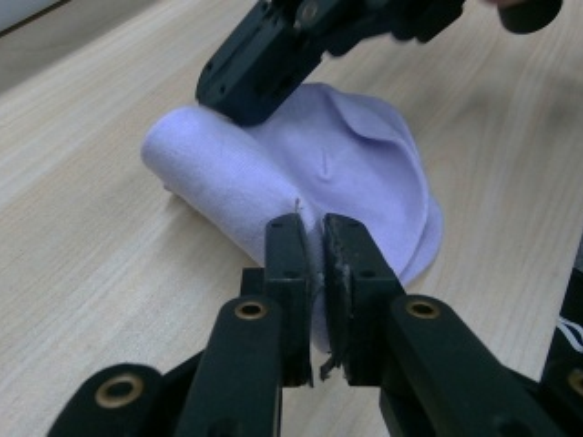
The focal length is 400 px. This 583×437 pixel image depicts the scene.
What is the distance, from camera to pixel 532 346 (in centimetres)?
14.6

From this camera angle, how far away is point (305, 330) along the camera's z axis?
0.245ft

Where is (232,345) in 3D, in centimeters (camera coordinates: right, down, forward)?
(-0.9, 1.9, 6.0)

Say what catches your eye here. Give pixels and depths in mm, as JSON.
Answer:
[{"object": "cloth", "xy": [350, 155], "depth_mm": 138}]

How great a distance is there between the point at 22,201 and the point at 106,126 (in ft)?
0.148

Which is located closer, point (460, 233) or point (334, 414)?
point (334, 414)

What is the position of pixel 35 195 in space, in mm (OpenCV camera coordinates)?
(-96, -9, 144)

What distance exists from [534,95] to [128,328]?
0.235 m

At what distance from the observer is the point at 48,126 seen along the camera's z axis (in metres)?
0.160

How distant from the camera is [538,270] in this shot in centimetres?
16.3

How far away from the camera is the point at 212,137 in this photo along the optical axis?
0.348 feet

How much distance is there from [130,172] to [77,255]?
1.54 inches

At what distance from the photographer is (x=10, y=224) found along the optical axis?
0.448 feet

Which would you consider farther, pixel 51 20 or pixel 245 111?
pixel 51 20

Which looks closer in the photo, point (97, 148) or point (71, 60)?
point (97, 148)

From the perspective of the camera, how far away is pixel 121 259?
13.7 centimetres

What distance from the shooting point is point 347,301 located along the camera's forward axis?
2.97 inches

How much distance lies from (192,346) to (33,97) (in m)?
0.130
